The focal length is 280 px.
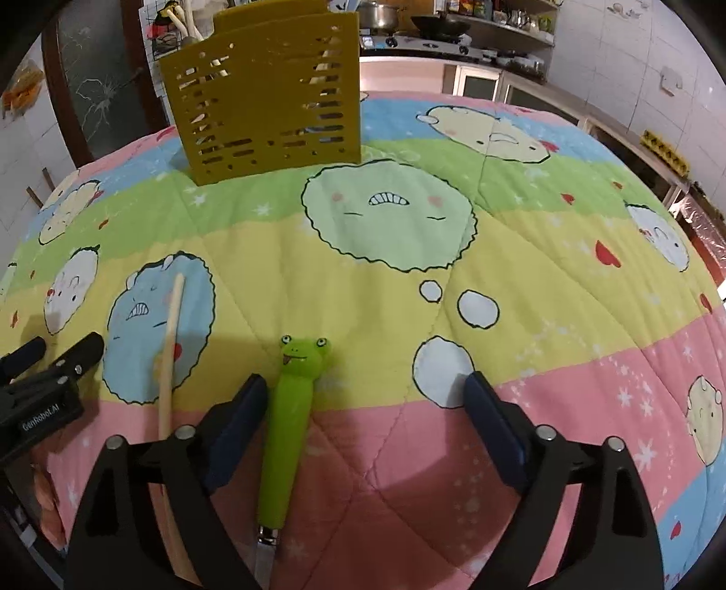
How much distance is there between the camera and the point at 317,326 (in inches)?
4.90

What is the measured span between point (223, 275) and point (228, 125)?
128 millimetres

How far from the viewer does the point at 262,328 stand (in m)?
0.123

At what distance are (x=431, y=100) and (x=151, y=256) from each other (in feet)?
1.215

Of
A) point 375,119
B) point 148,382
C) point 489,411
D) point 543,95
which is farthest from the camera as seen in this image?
point 543,95

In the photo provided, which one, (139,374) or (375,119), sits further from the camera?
(375,119)

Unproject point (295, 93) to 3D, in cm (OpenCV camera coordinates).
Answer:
(-5.0, -14.9, 15.9)

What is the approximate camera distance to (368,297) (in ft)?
0.438

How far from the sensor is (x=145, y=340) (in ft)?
0.384

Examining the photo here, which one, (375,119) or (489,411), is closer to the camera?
(489,411)

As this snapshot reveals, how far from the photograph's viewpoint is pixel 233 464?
7.3 centimetres

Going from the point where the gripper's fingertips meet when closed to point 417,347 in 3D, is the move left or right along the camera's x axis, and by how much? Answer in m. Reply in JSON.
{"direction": "right", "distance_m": 0.022}

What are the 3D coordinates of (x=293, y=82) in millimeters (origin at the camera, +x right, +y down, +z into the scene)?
(-50, -154, 152)

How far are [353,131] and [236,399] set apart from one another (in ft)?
0.655

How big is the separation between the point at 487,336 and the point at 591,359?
64mm

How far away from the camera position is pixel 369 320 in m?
0.127

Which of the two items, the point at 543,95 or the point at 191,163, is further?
the point at 543,95

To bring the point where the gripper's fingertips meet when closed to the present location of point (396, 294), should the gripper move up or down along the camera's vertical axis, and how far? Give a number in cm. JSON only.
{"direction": "up", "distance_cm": 3.8}

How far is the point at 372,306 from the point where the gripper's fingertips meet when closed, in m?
0.033

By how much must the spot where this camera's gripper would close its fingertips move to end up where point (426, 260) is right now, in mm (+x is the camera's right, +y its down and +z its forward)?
(32, -57, 18)

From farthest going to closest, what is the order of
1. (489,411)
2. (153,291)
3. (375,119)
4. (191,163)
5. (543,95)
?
(543,95)
(375,119)
(191,163)
(153,291)
(489,411)

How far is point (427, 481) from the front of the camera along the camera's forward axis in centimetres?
8.6

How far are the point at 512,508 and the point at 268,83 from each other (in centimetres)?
27.8

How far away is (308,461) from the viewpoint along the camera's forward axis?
92 mm

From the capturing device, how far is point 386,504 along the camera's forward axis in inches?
3.23

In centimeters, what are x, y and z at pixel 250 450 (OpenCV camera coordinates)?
(-4.5, 6.1, 9.3)
